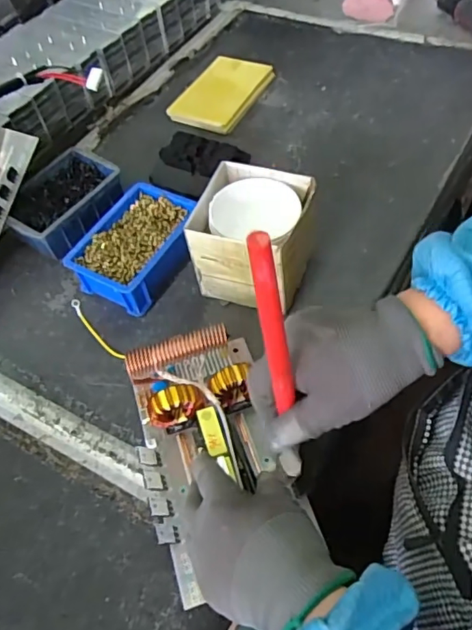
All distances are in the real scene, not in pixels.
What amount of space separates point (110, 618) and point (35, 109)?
0.676 metres

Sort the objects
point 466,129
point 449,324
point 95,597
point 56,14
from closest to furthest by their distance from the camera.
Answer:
point 449,324 → point 95,597 → point 466,129 → point 56,14

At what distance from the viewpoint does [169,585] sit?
0.428 m

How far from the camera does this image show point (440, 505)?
1.123 ft

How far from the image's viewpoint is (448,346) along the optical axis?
0.335 metres

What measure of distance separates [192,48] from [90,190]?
43.8cm

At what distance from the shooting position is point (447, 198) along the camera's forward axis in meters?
0.651

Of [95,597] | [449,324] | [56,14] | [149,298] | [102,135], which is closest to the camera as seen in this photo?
[449,324]

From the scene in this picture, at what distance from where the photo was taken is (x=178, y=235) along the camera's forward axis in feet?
1.884

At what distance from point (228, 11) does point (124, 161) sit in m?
0.471

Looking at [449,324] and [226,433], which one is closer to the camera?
[449,324]

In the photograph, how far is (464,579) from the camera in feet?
0.997

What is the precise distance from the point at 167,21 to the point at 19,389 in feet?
2.329

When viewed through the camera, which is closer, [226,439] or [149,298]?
[226,439]

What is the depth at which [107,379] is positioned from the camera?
0.548 meters

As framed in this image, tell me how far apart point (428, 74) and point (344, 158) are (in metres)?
0.230

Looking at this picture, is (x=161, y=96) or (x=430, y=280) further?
(x=161, y=96)

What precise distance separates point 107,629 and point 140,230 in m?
0.402

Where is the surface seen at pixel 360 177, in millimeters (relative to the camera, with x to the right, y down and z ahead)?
(168, -185, 686)

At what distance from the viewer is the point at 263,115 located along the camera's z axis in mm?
791

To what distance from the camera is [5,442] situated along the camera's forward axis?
0.527m

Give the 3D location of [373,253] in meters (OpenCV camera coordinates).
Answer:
(0.163, -0.074, 0.610)

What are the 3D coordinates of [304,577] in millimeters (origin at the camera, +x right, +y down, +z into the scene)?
(39, 150, 296)
